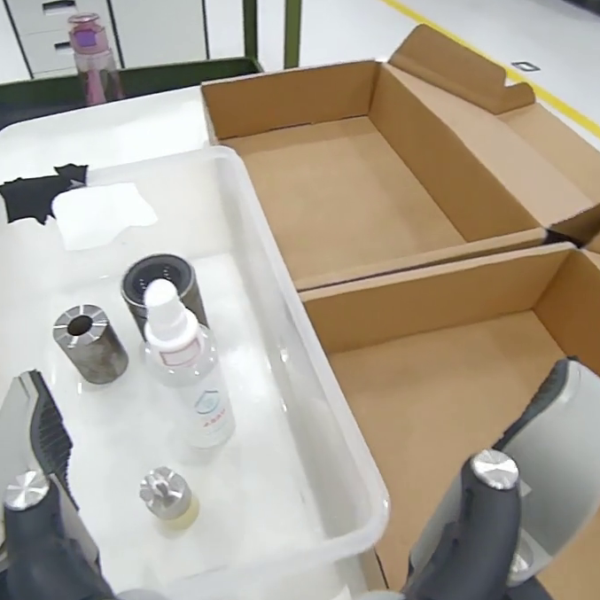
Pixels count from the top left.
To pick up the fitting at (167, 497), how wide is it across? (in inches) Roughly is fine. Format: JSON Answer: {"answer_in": 1}
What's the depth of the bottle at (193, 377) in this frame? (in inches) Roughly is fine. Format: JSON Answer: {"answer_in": 9}
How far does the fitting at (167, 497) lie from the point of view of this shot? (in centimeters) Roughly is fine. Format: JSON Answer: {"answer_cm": 24}
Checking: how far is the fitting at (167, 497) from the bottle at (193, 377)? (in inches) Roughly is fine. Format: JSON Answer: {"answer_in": 3}
